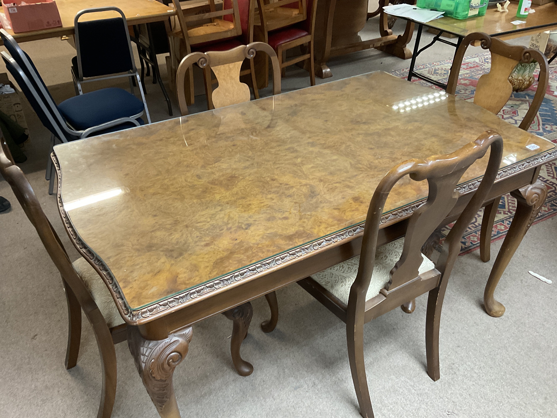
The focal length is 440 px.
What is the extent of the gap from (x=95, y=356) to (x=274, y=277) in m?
0.94

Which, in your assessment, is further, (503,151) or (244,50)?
(244,50)

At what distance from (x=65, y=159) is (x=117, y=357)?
75 centimetres

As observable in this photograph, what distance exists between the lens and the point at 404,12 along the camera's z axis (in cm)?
302

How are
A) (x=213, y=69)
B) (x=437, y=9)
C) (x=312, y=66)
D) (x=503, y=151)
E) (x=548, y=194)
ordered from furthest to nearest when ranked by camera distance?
(x=312, y=66) > (x=437, y=9) > (x=548, y=194) > (x=213, y=69) > (x=503, y=151)

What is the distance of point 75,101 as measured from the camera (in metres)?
2.44

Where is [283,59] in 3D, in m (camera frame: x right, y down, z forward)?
(0.05, -1.40, 4.10)

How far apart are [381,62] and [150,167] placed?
11.4 feet

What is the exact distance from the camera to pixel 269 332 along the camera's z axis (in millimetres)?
1723

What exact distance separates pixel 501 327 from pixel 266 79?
9.12 ft

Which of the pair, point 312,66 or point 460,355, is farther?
point 312,66

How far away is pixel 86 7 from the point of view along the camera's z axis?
10.0ft

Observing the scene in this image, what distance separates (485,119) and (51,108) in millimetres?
1895

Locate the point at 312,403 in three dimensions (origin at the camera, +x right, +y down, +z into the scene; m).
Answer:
(0.11, 0.66, 1.47)

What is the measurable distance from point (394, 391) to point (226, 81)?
136 cm

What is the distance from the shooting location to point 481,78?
5.94 feet

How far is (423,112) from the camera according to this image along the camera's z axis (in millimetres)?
1730

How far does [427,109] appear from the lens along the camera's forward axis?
69.0 inches

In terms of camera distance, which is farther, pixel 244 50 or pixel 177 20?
pixel 177 20

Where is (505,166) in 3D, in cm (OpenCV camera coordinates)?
(71, -13, 137)

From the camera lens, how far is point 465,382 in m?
1.53

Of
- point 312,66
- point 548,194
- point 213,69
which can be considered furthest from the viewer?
point 312,66

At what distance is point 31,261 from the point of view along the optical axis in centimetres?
208
